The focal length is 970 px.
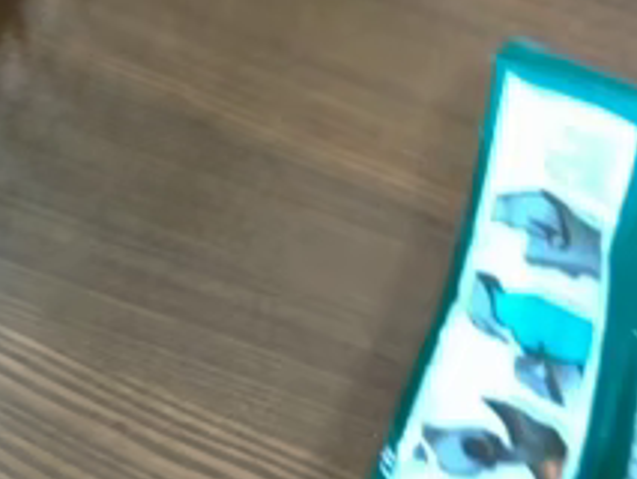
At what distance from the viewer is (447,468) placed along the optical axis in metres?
0.361

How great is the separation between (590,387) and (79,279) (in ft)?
0.640

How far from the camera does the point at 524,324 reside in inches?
15.45

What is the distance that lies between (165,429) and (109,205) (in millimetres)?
95

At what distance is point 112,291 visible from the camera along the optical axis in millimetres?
377

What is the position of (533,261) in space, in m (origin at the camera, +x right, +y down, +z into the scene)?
(0.080, 0.008, 0.405)

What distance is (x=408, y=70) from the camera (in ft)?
1.516

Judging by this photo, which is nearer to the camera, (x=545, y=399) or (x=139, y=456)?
(x=139, y=456)

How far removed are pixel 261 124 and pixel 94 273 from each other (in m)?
0.103

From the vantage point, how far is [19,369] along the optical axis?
0.354 metres

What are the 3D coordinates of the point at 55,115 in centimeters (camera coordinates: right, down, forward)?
(-11.2, -5.3, 40.3)

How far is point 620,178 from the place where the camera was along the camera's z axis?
43.0 cm

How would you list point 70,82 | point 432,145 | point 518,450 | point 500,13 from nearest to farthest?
point 518,450 < point 70,82 < point 432,145 < point 500,13

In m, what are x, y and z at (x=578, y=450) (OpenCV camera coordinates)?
(0.089, 0.075, 0.378)

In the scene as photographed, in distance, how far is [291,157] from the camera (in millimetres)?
425

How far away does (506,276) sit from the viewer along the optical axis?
40.0cm

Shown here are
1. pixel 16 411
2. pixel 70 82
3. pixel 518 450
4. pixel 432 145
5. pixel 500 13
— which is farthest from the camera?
pixel 500 13

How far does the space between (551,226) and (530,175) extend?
0.075 ft

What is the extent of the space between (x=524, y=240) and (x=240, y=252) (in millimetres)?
111

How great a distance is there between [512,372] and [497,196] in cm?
7.3

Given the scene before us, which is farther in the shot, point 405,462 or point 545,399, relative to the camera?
point 545,399

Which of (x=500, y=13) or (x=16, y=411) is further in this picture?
(x=500, y=13)

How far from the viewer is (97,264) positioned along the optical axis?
1.246 feet
